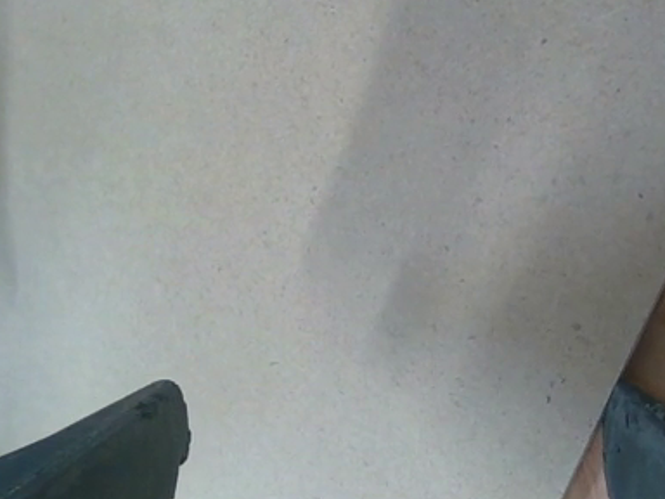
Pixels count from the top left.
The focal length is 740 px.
I'd like the distance from the camera to the surface at (x=601, y=110). Give it in mm.
Answer: 135
Which one is closer up, the surface at (x=302, y=205) or the surface at (x=589, y=444)?
Answer: surface at (x=589, y=444)
depth from camera for the surface at (x=19, y=129)
Give it in mm.
Answer: 298
